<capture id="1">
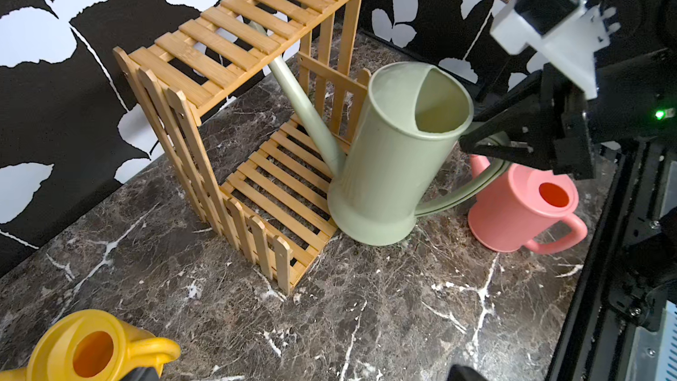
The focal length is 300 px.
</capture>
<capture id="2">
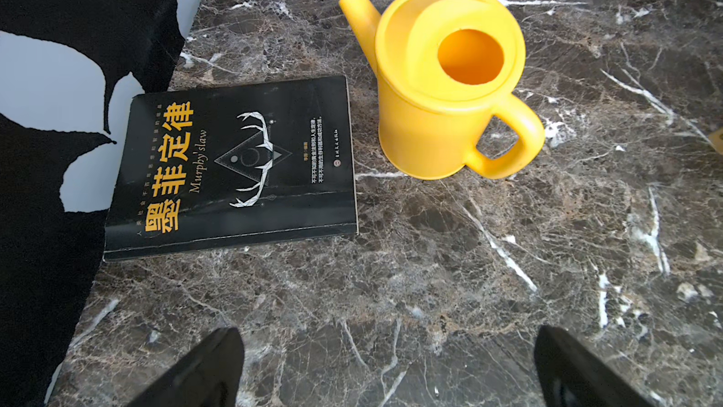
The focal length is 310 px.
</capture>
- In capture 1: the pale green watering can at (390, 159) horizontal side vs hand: right
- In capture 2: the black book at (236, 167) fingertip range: 0.23 meters
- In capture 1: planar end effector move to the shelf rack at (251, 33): left: 0.05 meters; up: 0.10 meters
